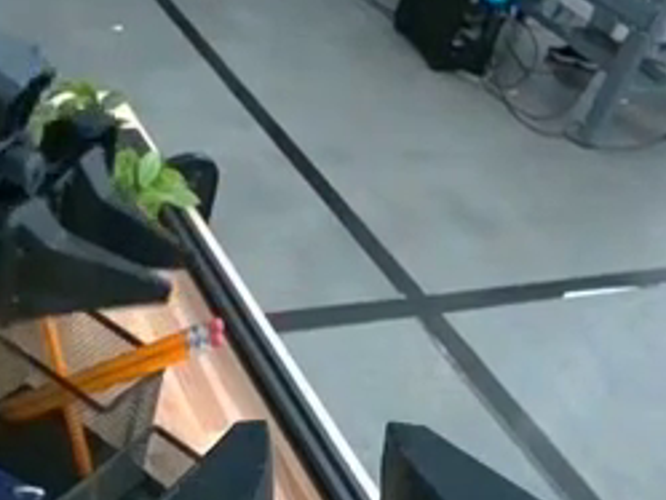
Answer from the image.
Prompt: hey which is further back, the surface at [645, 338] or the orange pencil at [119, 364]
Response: The farther one is the surface at [645, 338].

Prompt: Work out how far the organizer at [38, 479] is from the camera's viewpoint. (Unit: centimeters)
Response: Somewhere near 48 centimeters.

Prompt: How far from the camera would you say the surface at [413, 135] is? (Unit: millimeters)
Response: That's 3064 millimeters.

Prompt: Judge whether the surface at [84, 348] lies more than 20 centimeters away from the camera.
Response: yes

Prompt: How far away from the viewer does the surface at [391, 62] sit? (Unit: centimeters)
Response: That's 355 centimeters.

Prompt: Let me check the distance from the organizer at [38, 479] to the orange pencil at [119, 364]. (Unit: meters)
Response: Just about 0.09 meters.

